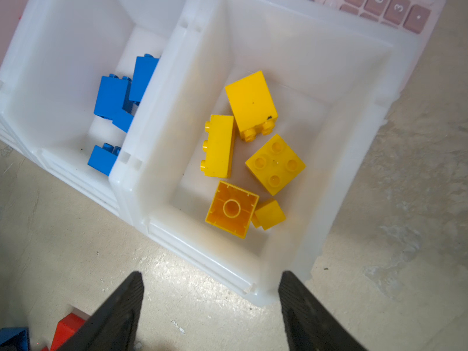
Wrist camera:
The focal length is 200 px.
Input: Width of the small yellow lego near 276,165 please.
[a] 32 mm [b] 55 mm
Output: [a] 32 mm
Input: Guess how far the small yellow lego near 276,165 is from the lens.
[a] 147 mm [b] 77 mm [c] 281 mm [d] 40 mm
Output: [a] 147 mm
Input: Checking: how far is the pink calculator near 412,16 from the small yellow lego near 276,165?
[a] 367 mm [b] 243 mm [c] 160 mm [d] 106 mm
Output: [c] 160 mm
